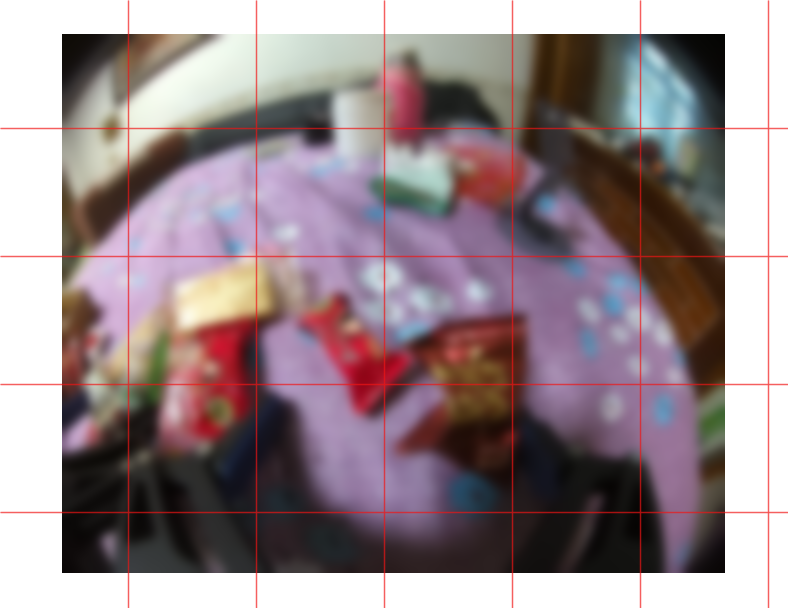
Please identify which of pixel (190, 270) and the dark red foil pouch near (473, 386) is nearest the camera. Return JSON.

{"estimate": "dark red foil pouch near (473, 386)"}

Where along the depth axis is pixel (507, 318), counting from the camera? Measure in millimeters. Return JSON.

{"estimate_mm": 93}

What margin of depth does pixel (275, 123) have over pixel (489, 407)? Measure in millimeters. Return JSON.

{"estimate_mm": 878}

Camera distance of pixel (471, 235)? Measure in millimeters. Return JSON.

{"estimate_mm": 191}

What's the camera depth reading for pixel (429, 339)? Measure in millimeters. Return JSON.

{"estimate_mm": 95}

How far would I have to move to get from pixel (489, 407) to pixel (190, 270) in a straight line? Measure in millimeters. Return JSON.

{"estimate_mm": 245}

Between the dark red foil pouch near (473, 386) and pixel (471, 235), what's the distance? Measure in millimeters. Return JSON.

{"estimate_mm": 144}

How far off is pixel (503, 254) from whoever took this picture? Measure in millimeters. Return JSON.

{"estimate_mm": 180}

